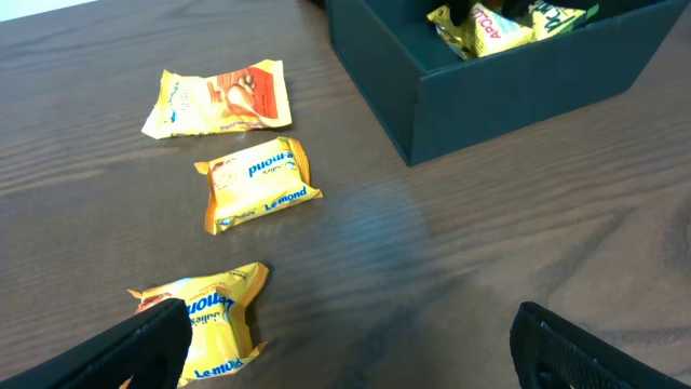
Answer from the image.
How much further along its pointing direction must the tool tip go to reach the level of the box at column 447, row 102? Tell me briefly.
15.2 cm along the approach axis.
Where does the yellow packet at column 233, row 102 sit laterally compared with the fingertips? Reply in plain English.
Roughly 9.1 cm left for the yellow packet at column 233, row 102.
How much left-right adjustment before the fingers are lined up with the box at column 447, row 102? Tell me briefly.
Probably 6.3 cm right.
How far in the gripper's pointing direction does the yellow packet at column 233, row 102 lie beyond the fingertips? Tell me briefly.
21.4 cm forward.
vertical distance from gripper axis to the yellow packet at column 233, row 102 (tool frame)? Answer in a sentence.
Offset is 1.6 cm up.
